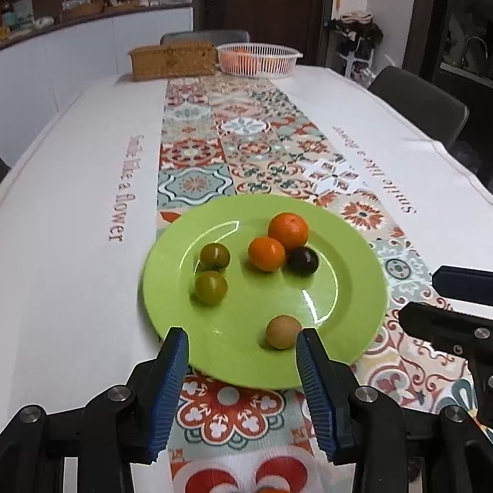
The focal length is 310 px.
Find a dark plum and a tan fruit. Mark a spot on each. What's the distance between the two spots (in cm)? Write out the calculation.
Dark plum: at (302, 260), depth ≈ 27.9 cm
Tan fruit: at (282, 330), depth ≈ 22.5 cm
Difference in the image plane ≈ 5.7 cm
Depth difference = 27.9 − 22.5 = 5.4 cm
Total distance = √(difference in the image plane² + depth difference²) = √(5.7² + 5.4²) = 7.9 cm
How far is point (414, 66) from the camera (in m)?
1.421
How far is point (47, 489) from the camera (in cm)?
4.9
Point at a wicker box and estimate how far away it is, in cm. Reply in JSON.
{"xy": [172, 59], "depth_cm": 76.1}
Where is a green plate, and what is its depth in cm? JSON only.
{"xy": [336, 333], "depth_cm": 23.8}
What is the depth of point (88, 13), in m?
1.248
